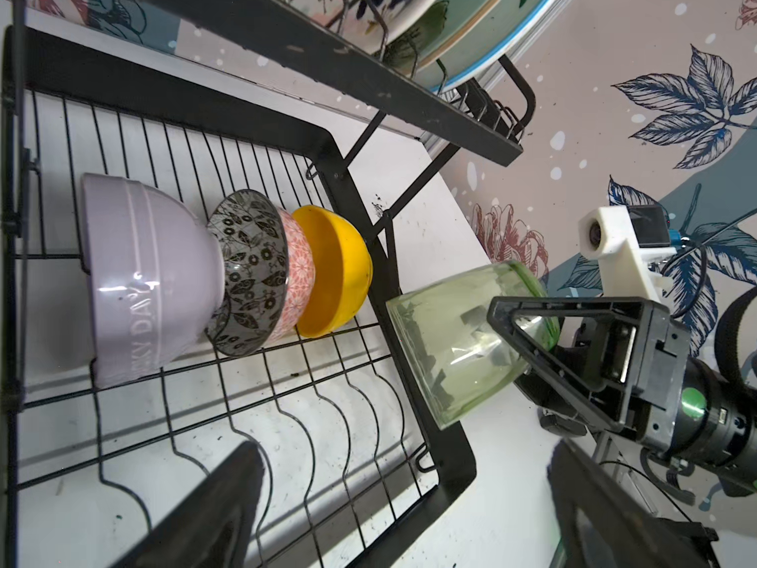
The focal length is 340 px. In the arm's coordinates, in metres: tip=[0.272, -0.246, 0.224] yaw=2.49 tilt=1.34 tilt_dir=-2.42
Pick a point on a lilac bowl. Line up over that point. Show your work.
Lilac bowl: at (151, 254)
Spot straight below the gripper: (185, 554)
Gap right in the image ≈ -0.088 m
Gap up in the image ≈ 0.094 m
Image right, in the arm's axes = (cos(yaw), sin(yaw)) = (cos(2.49), sin(2.49)) = (-0.795, 0.606)
Image up, in the arm's axes = (-sin(yaw), cos(yaw)) = (-0.606, -0.795)
Move = gap right × image right + gap up × image up = -0.088 × (-0.795, 0.606) + 0.094 × (-0.606, -0.795) = (0.013, -0.128) m
Target = tip + move = (0.272, -0.246) + (0.013, -0.128) = (0.285, -0.374) m
Distance to move = √(0.013² + (-0.128)²) = 0.129 m
Lined up to begin with (within 0.02 m)? 0.129 ≥ 0.02, so no
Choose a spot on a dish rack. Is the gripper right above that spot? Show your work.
Dish rack: at (105, 456)
Spot straight below the gripper: (185, 554)
Gap right in the image ≈ -0.063 m
Gap up in the image ≈ 0.039 m
Image right, in the arm's axes = (cos(yaw), sin(yaw)) = (cos(2.49), sin(2.49)) = (-0.795, 0.606)
Image up, in the arm's axes = (-sin(yaw), cos(yaw)) = (-0.606, -0.795)
Move = gap right × image right + gap up × image up = -0.063 × (-0.795, 0.606) + 0.039 × (-0.606, -0.795) = (0.026, -0.069) m
Target = tip + move = (0.272, -0.246) + (0.026, -0.069) = (0.298, -0.315) m
Distance to move = √(0.026² + (-0.069)²) = 0.074 m
Lined up (within 0.02 m)? 0.074 ≥ 0.02, so no
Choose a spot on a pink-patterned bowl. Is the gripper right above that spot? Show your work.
Pink-patterned bowl: at (301, 273)
Spot straight below the gripper: (185, 554)
Gap right in the image ≈ -0.010 m (measured parallel to the ground, though from here the point appears right of the landing spot)
Gap up in the image ≈ 0.132 m
Image right, in the arm's axes = (cos(yaw), sin(yaw)) = (cos(2.49), sin(2.49)) = (-0.795, 0.606)
Image up, in the arm's axes = (-sin(yaw), cos(yaw)) = (-0.606, -0.795)
Move = gap right × image right + gap up × image up = -0.010 × (-0.795, 0.606) + 0.132 × (-0.606, -0.795) = (-0.072, -0.111) m
Target = tip + move = (0.272, -0.246) + (-0.072, -0.111) = (0.200, -0.357) m
Distance to move = √((-0.072)² + (-0.111)²) = 0.132 m
Lined up (within 0.02 m)? 0.132 ≥ 0.02, so no
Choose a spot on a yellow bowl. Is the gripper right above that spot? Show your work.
Yellow bowl: at (338, 246)
Spot straight below the gripper: (185, 554)
Gap right in the image ≈ 0.011 m
Gap up in the image ≈ 0.170 m
Image right, in the arm's axes = (cos(yaw), sin(yaw)) = (cos(2.49), sin(2.49)) = (-0.795, 0.606)
Image up, in the arm's axes = (-sin(yaw), cos(yaw)) = (-0.606, -0.795)
Move = gap right × image right + gap up × image up = 0.011 × (-0.795, 0.606) + 0.170 × (-0.606, -0.795) = (-0.112, -0.128) m
Target = tip + move = (0.272, -0.246) + (-0.112, -0.128) = (0.160, -0.374) m
Distance to move = √((-0.112)² + (-0.128)²) = 0.170 m
Lined up (within 0.02 m)? 0.170 ≥ 0.02, so no
